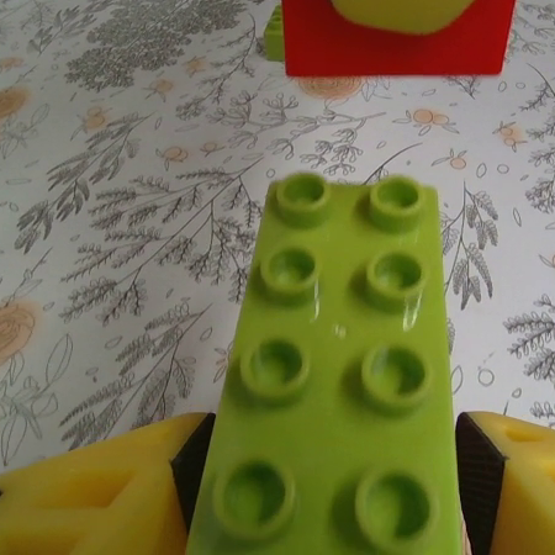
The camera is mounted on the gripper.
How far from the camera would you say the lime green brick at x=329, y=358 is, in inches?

about 2.7 inches

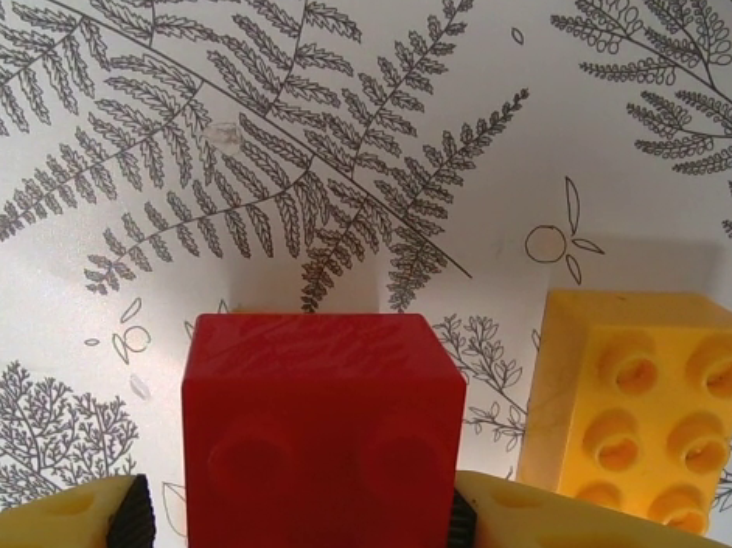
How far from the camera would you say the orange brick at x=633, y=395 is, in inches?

about 4.2 inches

